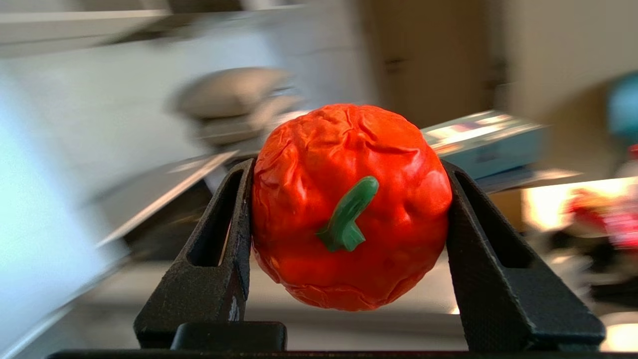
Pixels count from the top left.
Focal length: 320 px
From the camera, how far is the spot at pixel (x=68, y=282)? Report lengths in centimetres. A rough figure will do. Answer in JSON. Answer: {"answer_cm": 43}
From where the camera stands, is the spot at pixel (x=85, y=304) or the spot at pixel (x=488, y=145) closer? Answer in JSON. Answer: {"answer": "spot at pixel (x=85, y=304)"}
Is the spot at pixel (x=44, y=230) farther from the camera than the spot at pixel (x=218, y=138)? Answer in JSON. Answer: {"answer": false}
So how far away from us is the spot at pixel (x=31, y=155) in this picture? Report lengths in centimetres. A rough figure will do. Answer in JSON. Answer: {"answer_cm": 41}
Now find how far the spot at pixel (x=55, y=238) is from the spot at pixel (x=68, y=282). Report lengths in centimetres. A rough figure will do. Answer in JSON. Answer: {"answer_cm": 6}
